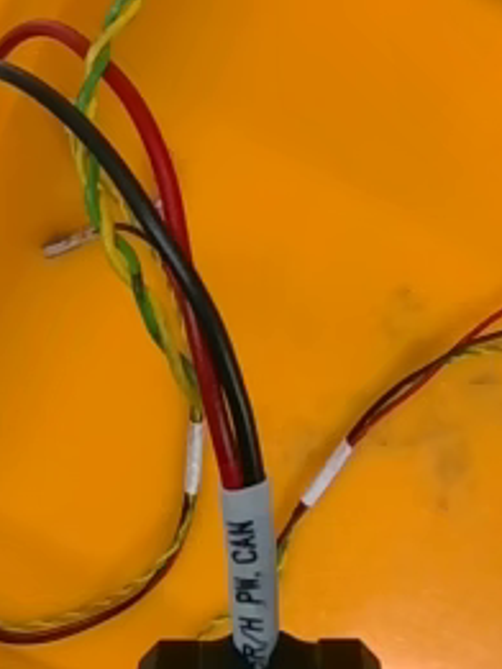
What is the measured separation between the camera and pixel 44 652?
34.6 cm

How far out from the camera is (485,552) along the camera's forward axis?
335 mm

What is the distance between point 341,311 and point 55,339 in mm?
86

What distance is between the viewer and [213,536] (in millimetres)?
331

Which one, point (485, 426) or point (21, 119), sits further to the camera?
point (485, 426)

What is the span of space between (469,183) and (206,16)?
90 millimetres

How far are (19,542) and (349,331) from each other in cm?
12.4

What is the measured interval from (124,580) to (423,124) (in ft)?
0.566

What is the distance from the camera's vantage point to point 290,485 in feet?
1.062

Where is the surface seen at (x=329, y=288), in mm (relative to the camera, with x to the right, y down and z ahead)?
(23, -14, 301)

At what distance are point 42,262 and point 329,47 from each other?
0.104 metres

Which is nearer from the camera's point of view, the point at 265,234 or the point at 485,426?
the point at 265,234

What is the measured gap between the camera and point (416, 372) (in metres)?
0.310

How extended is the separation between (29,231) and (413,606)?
172 mm

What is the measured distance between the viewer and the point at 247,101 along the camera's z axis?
280mm

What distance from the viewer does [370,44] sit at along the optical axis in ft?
0.900

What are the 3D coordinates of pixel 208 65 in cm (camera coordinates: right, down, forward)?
(-1.2, -7.5, 27.6)

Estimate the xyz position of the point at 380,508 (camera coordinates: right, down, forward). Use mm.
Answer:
(41, 53, 328)

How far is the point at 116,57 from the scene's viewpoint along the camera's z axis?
10.84 inches

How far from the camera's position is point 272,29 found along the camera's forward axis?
273 millimetres
